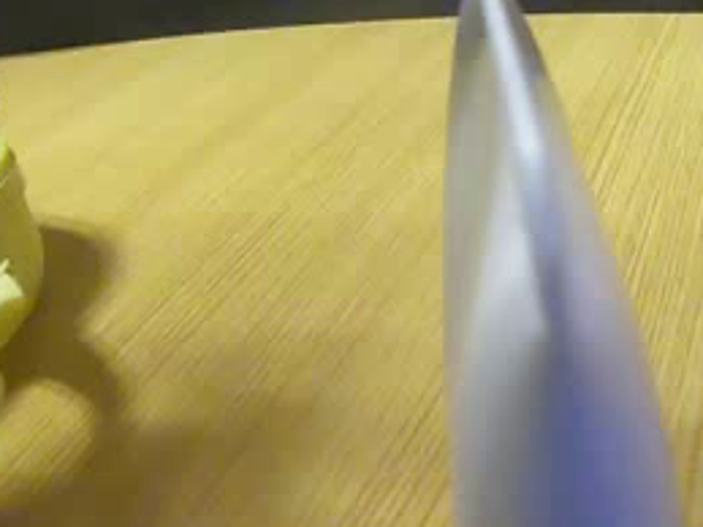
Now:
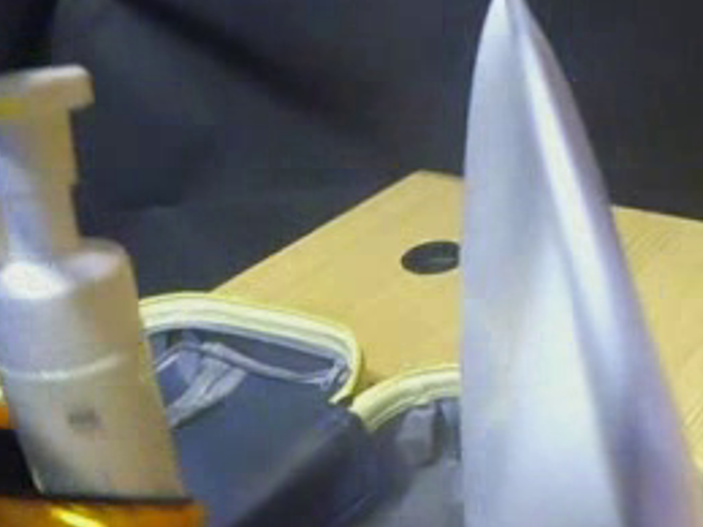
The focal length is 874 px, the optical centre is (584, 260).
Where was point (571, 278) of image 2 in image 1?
moved
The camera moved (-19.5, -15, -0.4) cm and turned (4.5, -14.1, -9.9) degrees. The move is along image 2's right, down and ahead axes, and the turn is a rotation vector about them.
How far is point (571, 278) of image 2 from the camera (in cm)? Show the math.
Same point in image 1: it moved, so can't triangulate
Estimated depth: about 9.1 cm
